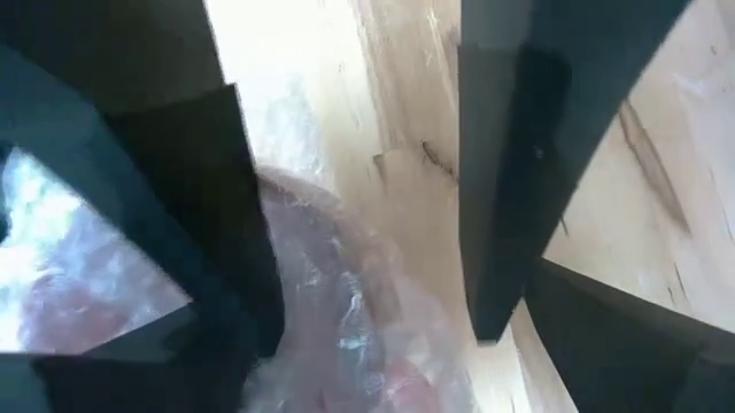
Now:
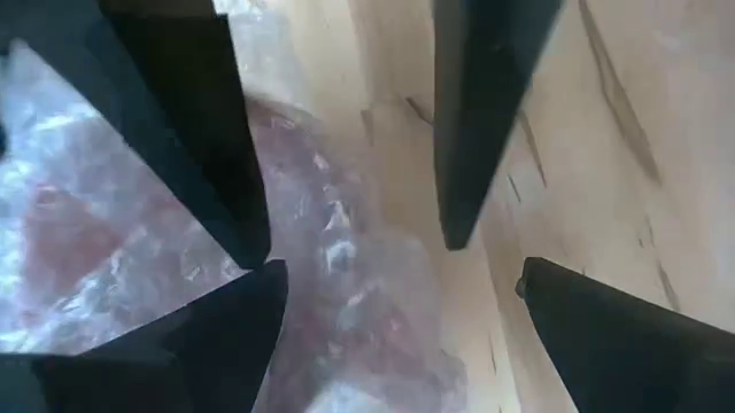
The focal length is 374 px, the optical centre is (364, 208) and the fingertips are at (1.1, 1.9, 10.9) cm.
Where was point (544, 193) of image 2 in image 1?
[567, 244]
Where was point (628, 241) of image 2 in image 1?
[656, 287]
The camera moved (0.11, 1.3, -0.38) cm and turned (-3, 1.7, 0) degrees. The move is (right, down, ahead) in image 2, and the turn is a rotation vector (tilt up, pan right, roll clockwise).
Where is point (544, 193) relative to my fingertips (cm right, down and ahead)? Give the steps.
Match in image 1: (567, 244)
Lens distortion: small
Without the rotation = (567, 244) rotated by (3, -1.7, 0) degrees = (552, 224)
Shift in y = 224 - 193 = 31 px
Pixels from centre = 224 - 208 = 16 px
Depth = (focal length * move down - pixels from centre * move ahead) / shift = (374 * 1.3 - 16 * (-0.38)) / 31 = (486.2 - (-6.08)) / 31 = 492.28 / 31 = 15.9 cm
Right of the camera = (x - centre x) * depth / focal length = (544 - 364) * 15.9 / 374 = 7.7 cm
Down from the camera = (y - centre y) * depth / focal length = (193 - 208) * 15.9 / 374 = -0.6 cm
From the fingertips = (right, down, depth) - fingertips = (7.7, -0.6, 15.9) - (1.1, 1.9, 10.9) = (6.6, -2.5, 5.0) cm
If I closed now, would that point be between the fingertips? no
